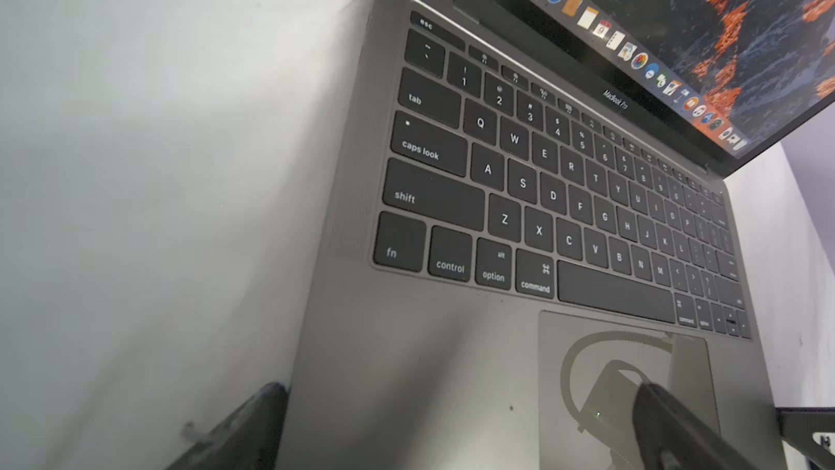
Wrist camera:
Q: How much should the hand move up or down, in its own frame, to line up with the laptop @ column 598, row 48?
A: up: 2.9in
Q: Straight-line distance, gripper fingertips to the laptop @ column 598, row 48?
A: 6.9in
